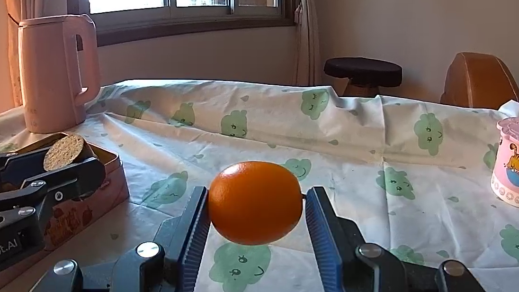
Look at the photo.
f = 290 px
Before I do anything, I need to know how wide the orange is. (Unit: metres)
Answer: 0.036
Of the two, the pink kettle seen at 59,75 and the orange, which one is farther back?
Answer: pink kettle
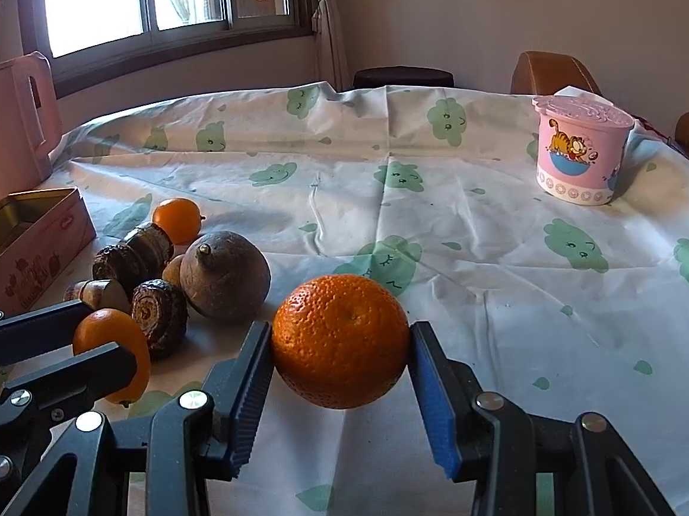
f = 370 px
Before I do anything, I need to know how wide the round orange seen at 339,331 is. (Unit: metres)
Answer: 0.043
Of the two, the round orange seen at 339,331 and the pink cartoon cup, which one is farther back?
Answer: pink cartoon cup
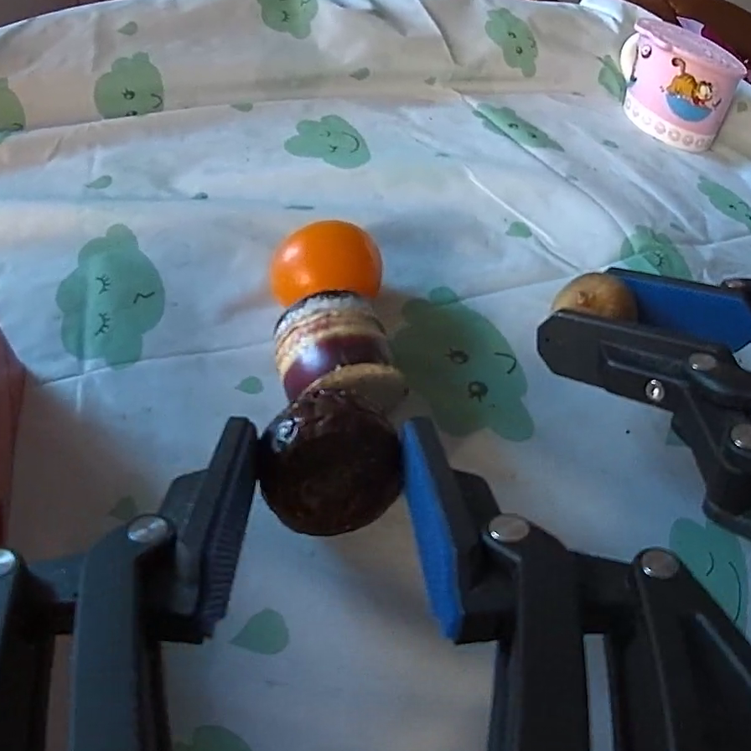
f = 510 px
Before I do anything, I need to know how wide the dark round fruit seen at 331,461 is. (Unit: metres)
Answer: 0.034
